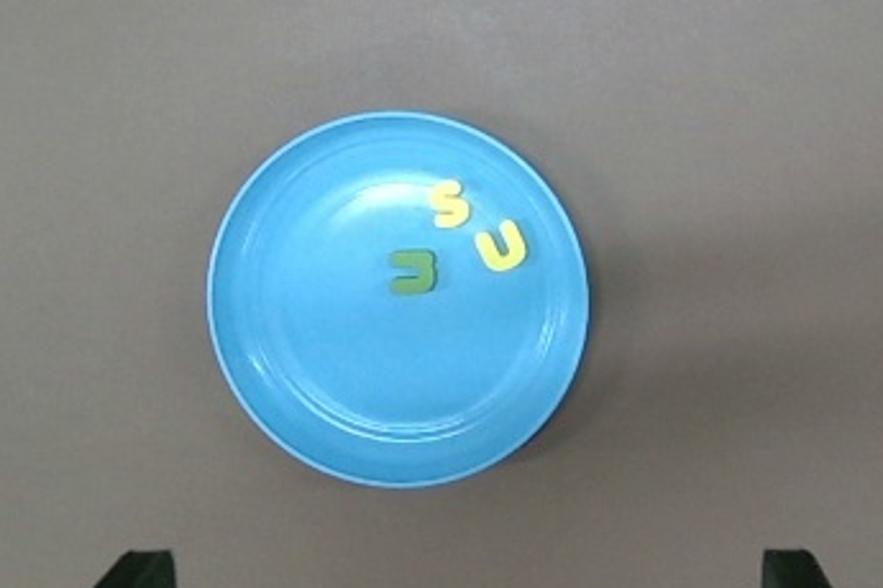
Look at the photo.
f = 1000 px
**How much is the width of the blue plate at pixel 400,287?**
Somewhere near 0.198 meters.

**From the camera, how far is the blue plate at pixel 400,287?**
Its depth is about 0.528 meters.

